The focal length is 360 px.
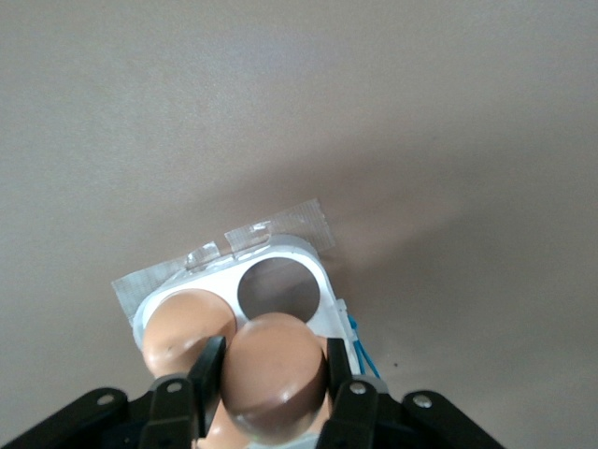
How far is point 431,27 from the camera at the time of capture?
185 mm

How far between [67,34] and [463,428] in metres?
0.238

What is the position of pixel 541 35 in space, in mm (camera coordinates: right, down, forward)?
(125, -100, 187)

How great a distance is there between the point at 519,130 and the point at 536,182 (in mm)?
32

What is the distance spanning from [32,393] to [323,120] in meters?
0.241

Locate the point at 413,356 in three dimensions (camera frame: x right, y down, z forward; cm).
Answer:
(6.9, 8.1, 22.2)

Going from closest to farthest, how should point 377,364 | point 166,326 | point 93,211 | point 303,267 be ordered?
point 166,326 → point 303,267 → point 93,211 → point 377,364

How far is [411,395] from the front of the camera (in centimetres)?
11.1

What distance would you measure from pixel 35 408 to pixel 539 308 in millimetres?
317

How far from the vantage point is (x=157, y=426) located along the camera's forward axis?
0.302 ft

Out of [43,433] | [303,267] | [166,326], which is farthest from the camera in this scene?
[303,267]

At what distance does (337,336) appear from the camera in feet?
0.586

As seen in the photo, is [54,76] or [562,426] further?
[562,426]

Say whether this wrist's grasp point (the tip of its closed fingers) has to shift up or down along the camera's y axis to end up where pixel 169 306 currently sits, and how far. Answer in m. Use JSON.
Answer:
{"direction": "up", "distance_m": 0.023}

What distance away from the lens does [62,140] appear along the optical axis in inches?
7.57

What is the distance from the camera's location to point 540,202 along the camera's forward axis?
20.5 centimetres

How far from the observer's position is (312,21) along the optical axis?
0.183 m

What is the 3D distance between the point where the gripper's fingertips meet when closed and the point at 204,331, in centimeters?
3.5

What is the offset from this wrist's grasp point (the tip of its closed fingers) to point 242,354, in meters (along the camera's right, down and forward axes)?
(-0.013, -0.008, -0.020)

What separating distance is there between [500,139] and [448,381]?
5.87 inches

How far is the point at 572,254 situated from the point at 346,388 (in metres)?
0.179

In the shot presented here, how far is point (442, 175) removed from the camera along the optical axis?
0.201 metres

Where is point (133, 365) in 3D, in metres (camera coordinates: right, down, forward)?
(-0.103, 0.085, 0.219)

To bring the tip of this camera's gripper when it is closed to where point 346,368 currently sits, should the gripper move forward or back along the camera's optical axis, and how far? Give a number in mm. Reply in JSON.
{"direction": "back", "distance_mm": 33}

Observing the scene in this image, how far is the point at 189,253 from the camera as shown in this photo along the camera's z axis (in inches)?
8.09

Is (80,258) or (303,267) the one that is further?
(80,258)

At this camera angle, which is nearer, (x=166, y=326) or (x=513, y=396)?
(x=166, y=326)
